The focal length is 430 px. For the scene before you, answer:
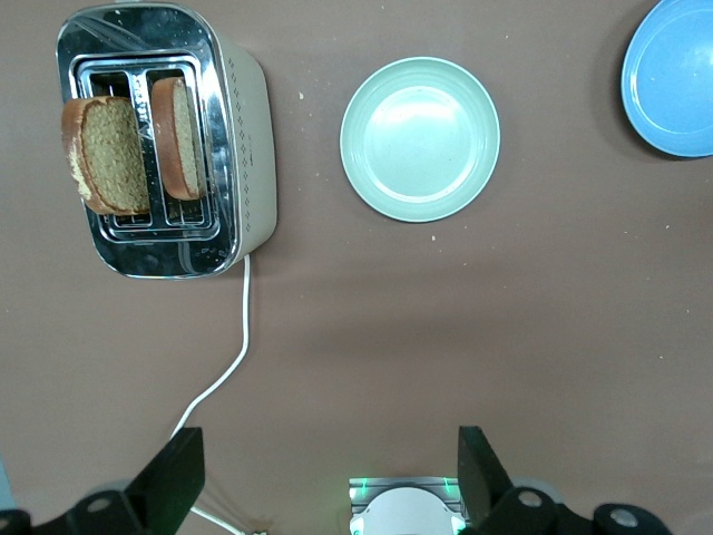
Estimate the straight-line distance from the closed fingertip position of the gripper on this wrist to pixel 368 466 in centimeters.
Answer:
58.2

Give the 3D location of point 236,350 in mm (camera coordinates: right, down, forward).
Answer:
(-184, 117, 644)

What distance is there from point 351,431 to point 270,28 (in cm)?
57.8

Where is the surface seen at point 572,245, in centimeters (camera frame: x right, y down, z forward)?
(28.8, -3.6, 58.5)

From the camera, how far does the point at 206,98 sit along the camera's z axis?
0.384m

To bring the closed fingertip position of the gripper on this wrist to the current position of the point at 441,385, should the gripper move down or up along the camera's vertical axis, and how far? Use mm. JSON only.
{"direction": "down", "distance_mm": 107}

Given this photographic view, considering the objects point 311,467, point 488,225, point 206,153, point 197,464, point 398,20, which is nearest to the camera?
point 197,464

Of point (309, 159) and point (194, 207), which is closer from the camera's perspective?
point (194, 207)

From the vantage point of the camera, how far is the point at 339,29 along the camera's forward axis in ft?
1.735

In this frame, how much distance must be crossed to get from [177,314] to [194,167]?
12.34 inches

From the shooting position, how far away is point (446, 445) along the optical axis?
2.211ft

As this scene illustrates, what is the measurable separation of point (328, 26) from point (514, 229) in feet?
1.156

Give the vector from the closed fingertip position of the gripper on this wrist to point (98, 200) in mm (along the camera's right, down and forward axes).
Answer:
(-218, -125, 209)

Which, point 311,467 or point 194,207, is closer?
point 194,207

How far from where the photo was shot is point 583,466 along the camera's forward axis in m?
0.674

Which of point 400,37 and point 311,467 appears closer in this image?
point 400,37

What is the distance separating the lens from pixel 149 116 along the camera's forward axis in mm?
390

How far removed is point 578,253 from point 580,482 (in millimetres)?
376

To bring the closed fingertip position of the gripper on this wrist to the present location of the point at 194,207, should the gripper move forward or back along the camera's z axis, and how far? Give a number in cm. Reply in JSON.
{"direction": "forward", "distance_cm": 24.5}

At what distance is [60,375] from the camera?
2.191 feet

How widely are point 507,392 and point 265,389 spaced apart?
36.6cm

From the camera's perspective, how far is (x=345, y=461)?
2.261 feet

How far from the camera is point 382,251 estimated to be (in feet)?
1.960

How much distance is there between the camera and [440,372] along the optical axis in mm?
641

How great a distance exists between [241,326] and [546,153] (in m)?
0.482

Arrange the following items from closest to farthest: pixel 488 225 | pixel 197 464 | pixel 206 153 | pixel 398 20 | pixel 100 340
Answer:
pixel 197 464
pixel 206 153
pixel 398 20
pixel 488 225
pixel 100 340

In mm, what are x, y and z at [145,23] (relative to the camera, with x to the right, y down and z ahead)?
(-185, -214, 368)
